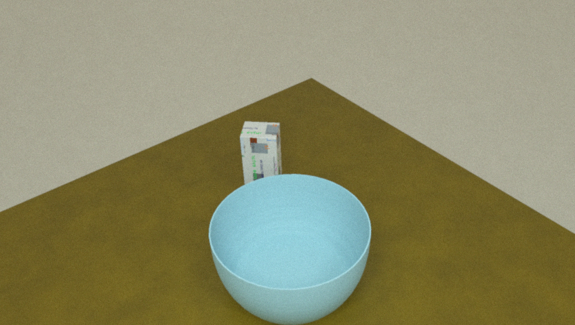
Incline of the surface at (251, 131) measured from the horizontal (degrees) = 0
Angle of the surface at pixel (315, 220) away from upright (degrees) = 22
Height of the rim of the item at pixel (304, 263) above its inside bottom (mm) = 109
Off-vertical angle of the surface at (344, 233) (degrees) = 20
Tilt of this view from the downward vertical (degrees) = 52
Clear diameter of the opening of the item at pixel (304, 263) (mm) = 229
